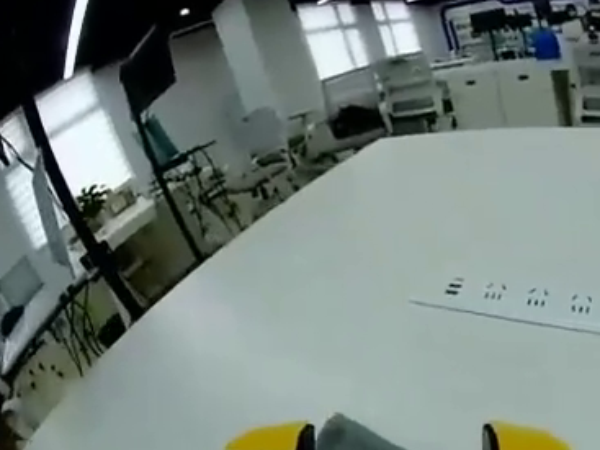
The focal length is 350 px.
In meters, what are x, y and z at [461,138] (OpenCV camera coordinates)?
(0.381, -0.224, 0.764)

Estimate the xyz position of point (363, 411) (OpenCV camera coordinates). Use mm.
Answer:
(45, 147, 242)

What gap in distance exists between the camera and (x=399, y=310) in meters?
0.330

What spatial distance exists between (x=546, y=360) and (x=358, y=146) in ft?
7.713

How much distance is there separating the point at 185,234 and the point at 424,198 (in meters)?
1.570

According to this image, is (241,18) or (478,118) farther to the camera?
(241,18)

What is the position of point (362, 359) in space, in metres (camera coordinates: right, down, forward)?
(0.054, 0.121, 0.294)

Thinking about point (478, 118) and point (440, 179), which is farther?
point (478, 118)

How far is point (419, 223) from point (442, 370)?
0.262 metres

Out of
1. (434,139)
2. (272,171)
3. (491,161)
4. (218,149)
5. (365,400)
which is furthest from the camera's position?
(218,149)

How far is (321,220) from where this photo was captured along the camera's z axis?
623mm

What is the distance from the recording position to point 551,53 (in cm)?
208.7

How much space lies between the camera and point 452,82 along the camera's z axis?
89.60 inches

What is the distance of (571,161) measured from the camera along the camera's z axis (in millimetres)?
459

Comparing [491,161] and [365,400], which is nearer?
[365,400]

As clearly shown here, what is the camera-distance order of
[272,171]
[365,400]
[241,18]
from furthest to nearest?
[241,18]
[272,171]
[365,400]

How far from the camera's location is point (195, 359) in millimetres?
402

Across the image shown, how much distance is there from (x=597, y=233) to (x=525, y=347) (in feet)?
0.643

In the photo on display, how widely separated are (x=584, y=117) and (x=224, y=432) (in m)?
2.502

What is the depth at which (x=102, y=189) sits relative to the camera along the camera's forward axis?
8.935 feet

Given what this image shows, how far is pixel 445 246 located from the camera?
15.51 inches

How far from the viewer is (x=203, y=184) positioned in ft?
7.621

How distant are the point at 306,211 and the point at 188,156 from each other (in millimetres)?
1220
